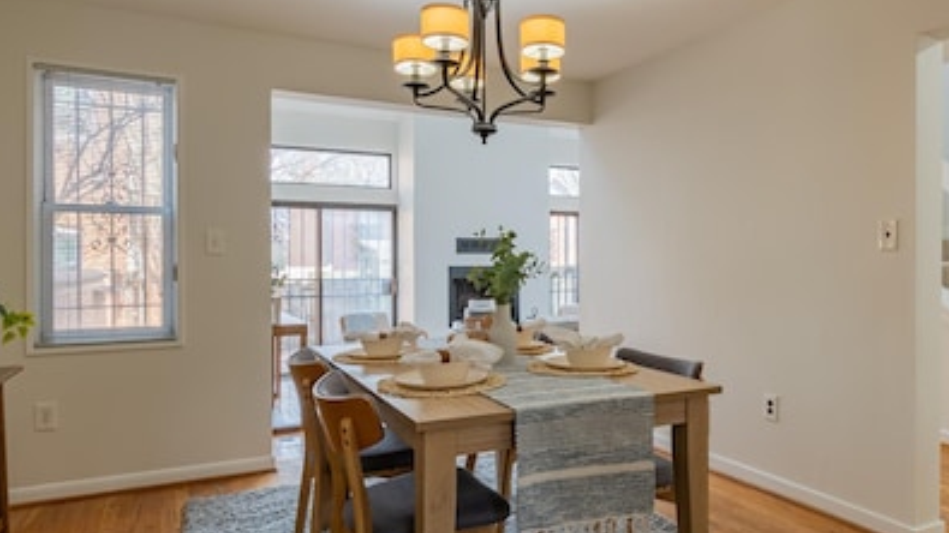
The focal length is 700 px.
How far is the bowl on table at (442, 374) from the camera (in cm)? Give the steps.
Endpoints: (417, 372), (474, 372)
Actual size ~ 16.4 cm
Apparent size = 474 - 417 = 57 px
Depth = focal length * actual size / apparent size = 700 * 16.4 / 57 = 201.4 cm
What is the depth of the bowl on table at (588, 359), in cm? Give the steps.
Endpoints: (565, 359), (613, 359)
Actual size ~ 15.7 cm
Apparent size = 613 - 565 = 48 px
Depth = focal length * actual size / apparent size = 700 * 15.7 / 48 = 229.0 cm
